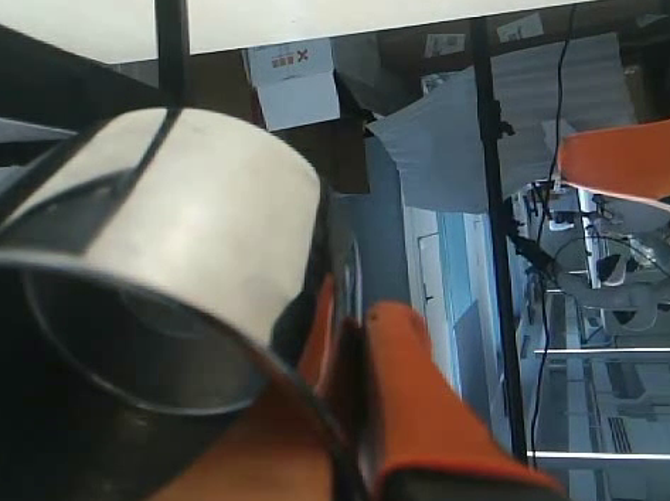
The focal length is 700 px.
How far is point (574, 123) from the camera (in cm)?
160.7
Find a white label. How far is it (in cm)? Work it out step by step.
Position in the image: (524, 27)
Edge pixels: (497, 34), (541, 23)
Size in pixels = √((541 − 497)² + (34 − 23)²) = 45 px
Actual size ≈ 10.4 cm
Depth = focal length × actual size / size in pixels = 700 × 10.4 / 45 = 161.8 cm
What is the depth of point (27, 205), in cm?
8.8
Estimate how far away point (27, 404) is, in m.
0.13
